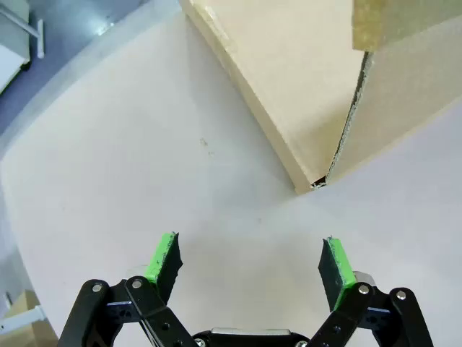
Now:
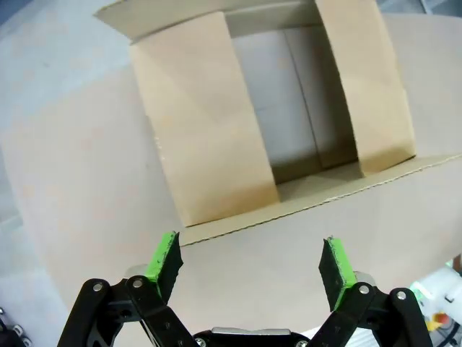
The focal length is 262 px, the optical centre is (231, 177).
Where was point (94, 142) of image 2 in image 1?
[115, 126]
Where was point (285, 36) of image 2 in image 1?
out of view
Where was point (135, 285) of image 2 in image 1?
on the gripper
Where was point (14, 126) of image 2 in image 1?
[15, 142]
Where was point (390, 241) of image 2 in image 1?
out of view
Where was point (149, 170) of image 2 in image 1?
[205, 143]
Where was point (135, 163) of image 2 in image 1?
[181, 138]
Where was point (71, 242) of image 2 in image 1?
hidden
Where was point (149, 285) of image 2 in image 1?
on the gripper
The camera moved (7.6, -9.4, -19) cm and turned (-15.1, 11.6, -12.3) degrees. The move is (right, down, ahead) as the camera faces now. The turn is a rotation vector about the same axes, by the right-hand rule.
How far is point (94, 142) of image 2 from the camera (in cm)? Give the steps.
Match in image 1: (115, 126)
Lens distortion: too large to triangulate
Depth by eye ≈ 40.2 cm
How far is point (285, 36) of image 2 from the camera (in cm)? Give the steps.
Match in image 1: out of view, so can't triangulate
Depth by eye ≈ 38.7 cm
